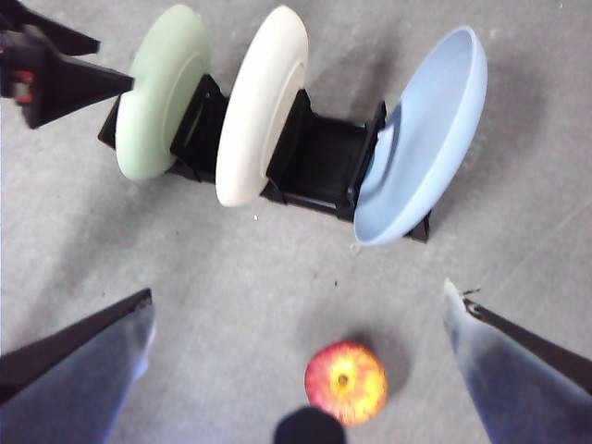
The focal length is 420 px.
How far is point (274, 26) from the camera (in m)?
0.336
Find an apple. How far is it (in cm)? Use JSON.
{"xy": [346, 386], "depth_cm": 35.4}
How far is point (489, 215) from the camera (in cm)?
42.2
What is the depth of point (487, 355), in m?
0.103
